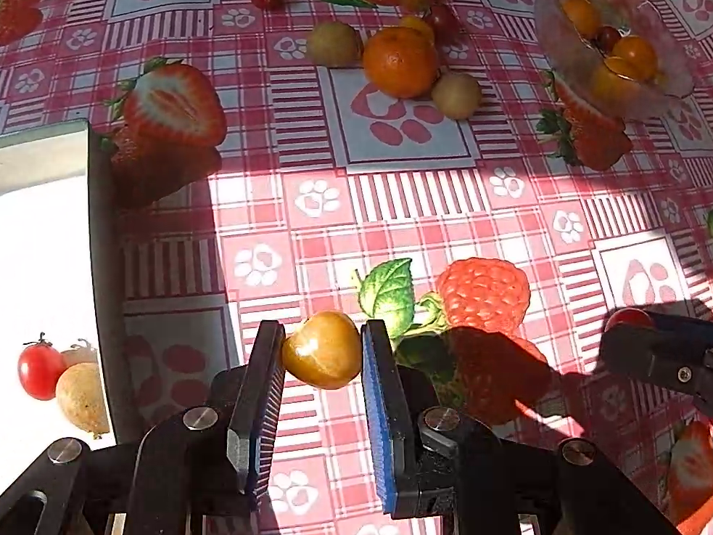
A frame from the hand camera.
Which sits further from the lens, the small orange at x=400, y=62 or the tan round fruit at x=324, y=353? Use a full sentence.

Comparing the small orange at x=400, y=62 and the tan round fruit at x=324, y=353, the more distant object is the small orange.

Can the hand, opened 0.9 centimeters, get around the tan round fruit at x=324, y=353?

No

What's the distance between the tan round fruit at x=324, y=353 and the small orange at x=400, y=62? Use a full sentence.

The straight-line distance between the tan round fruit at x=324, y=353 and the small orange at x=400, y=62 is 15.0 centimeters.

